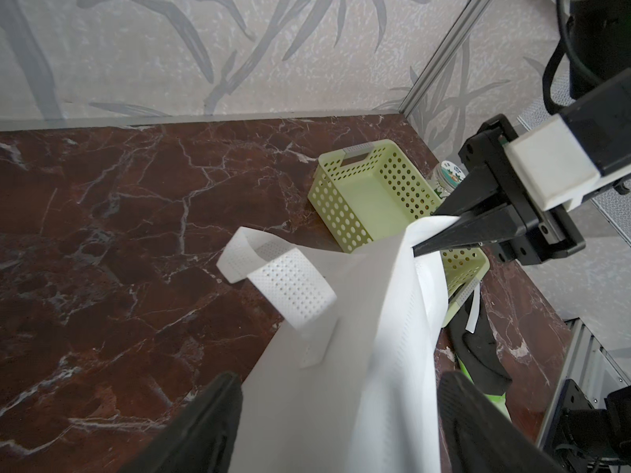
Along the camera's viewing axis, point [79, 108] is four hundred three millimetres out.
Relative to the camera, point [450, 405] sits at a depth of eighty-two millimetres.
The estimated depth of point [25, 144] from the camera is three hundred forty-nine millimetres.
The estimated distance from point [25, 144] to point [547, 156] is five hundred thirteen millimetres.
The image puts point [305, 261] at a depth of one hundred thirty-two millimetres.
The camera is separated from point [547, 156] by one hundred four millimetres.
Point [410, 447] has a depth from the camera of ninety-one millimetres.
